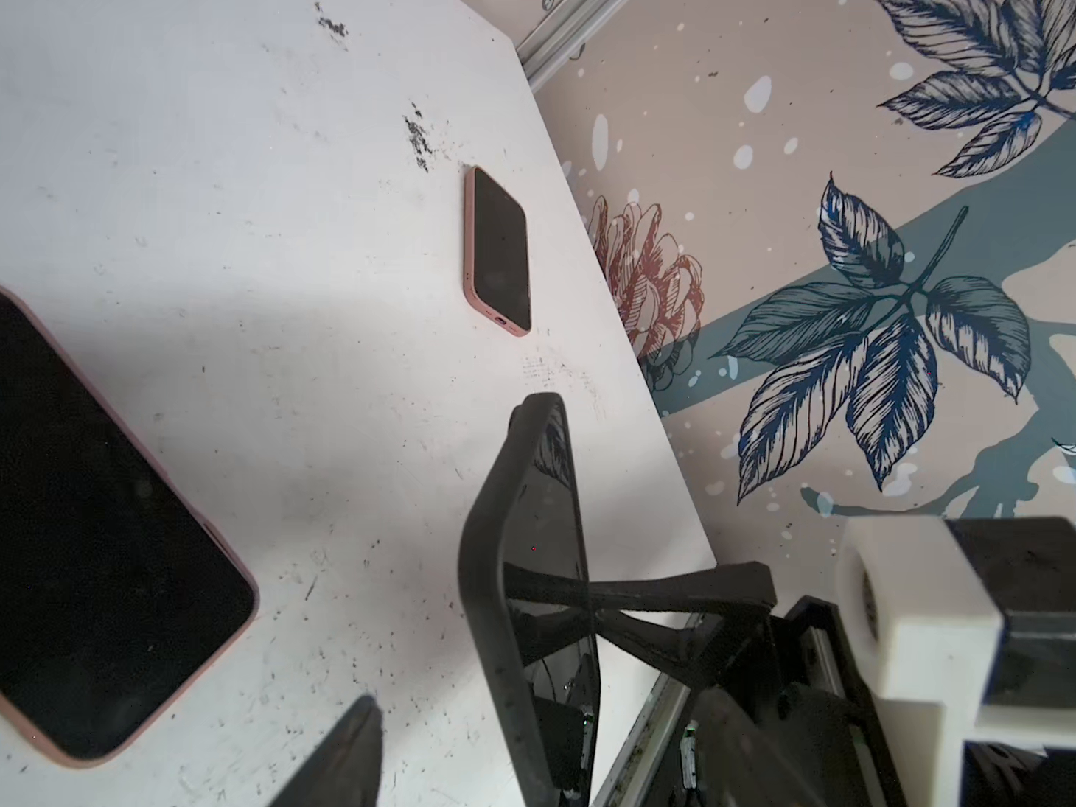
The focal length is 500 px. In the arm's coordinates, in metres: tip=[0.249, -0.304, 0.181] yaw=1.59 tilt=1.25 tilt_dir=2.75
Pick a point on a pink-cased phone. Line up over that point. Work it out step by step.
Pink-cased phone: at (23, 726)
Where the gripper would land: (185, 757)
Gap right in the picture: about -0.049 m
Gap up in the picture: about 0.006 m
Picture right, in the arm's axes = (cos(yaw), sin(yaw)) = (cos(1.59), sin(1.59)) = (-0.019, 1.000)
Picture up, in the arm's axes = (-sin(yaw), cos(yaw)) = (-1.000, -0.019)
Move = gap right * picture right + gap up * picture up = -0.049 * (-0.019, 1.000) + 0.006 * (-1.000, -0.019) = (-0.005, -0.049) m
Target = tip + move = (0.249, -0.304) + (-0.005, -0.049) = (0.244, -0.353) m
Length of the move = sqrt((-0.005)^2 + (-0.049)^2) = 0.049 m
Already lined up (within 0.02 m)? 0.049 >= 0.02, so no
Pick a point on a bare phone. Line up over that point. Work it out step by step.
Bare phone: at (494, 219)
Where the gripper would land: (185, 757)
Gap right in the picture: about 0.111 m
Gap up in the picture: about 0.399 m
Picture right, in the arm's axes = (cos(yaw), sin(yaw)) = (cos(1.59), sin(1.59)) = (-0.019, 1.000)
Picture up, in the arm's axes = (-sin(yaw), cos(yaw)) = (-1.000, -0.019)
Move = gap right * picture right + gap up * picture up = 0.111 * (-0.019, 1.000) + 0.399 * (-1.000, -0.019) = (-0.401, 0.103) m
Target = tip + move = (0.249, -0.304) + (-0.401, 0.103) = (-0.152, -0.201) m
Length of the move = sqrt((-0.401)^2 + 0.103^2) = 0.414 m
Already lined up (within 0.02 m)? 0.414 >= 0.02, so no
